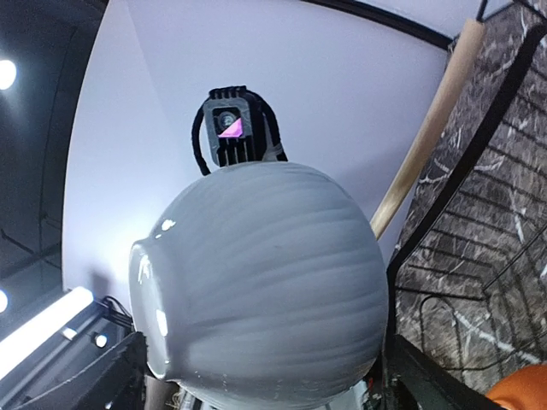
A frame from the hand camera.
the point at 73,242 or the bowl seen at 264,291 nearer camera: the bowl seen at 264,291
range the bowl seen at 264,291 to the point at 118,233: 0.796 meters
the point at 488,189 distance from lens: 0.348 meters
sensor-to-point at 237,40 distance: 0.635 meters
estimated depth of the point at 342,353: 0.087 meters
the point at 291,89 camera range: 0.649 meters
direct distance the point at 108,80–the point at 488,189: 0.889 meters
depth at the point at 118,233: 0.761 meters
